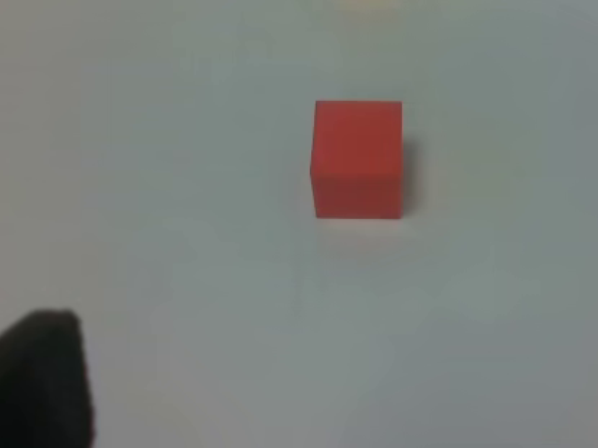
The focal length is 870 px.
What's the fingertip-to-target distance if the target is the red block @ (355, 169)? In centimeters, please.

26.6 cm

